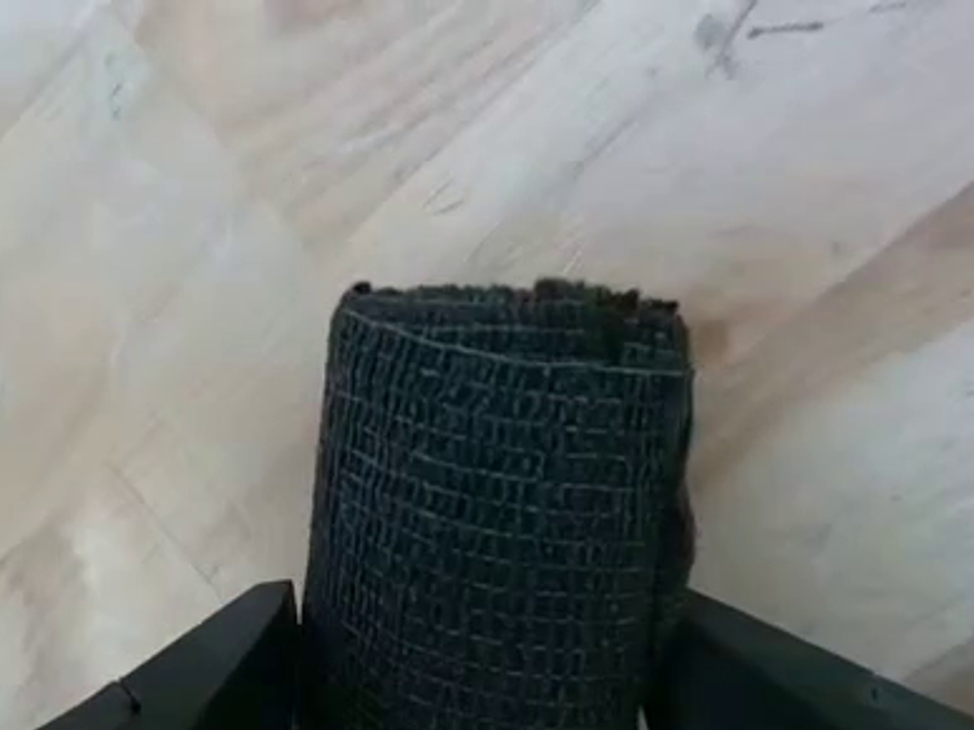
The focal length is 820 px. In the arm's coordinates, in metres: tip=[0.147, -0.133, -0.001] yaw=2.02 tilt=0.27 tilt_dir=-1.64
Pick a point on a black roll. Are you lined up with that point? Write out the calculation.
Black roll: at (497, 580)
Where the gripper would land: (464, 603)
Gap right in the image ≈ 0.006 m
Gap up in the image ≈ 0.013 m
Image right, in the arm's axes = (cos(yaw), sin(yaw)) = (cos(2.02), sin(2.02)) = (-0.434, 0.901)
Image up, in the arm's axes = (-sin(yaw), cos(yaw)) = (-0.901, -0.434)
Move = gap right · image right + gap up · image up = 0.006 · (-0.434, 0.901) + 0.013 · (-0.901, -0.434) = (-0.014, 0.000) m
Goal = tip + move = (0.147, -0.133) + (-0.014, 0.000) = (0.133, -0.133) m
Length of the move = √((-0.014)² + 0.000²) = 0.014 m
Lined up (within 0.02 m)? 0.014 < 0.02, so yes
